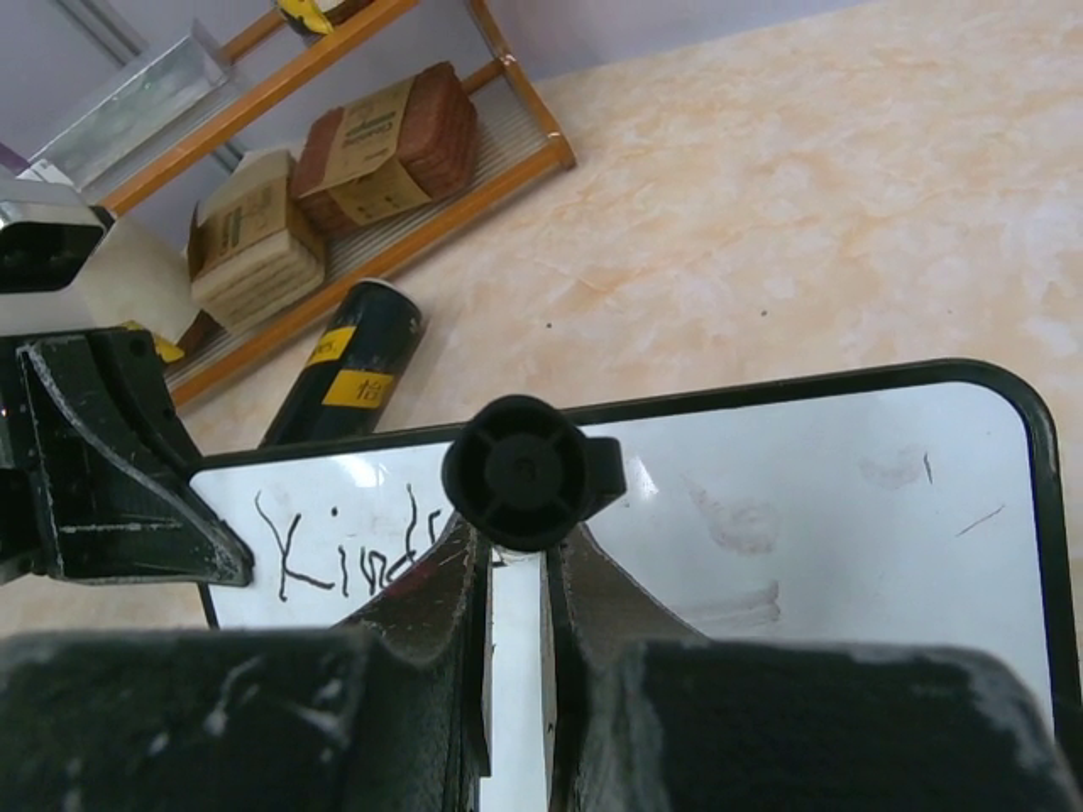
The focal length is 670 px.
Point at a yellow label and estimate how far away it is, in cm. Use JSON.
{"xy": [356, 389], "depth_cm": 43.9}
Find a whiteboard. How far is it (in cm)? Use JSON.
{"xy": [863, 516], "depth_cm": 17.5}
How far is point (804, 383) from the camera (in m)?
0.168
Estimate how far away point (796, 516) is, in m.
0.182
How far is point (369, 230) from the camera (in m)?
0.573
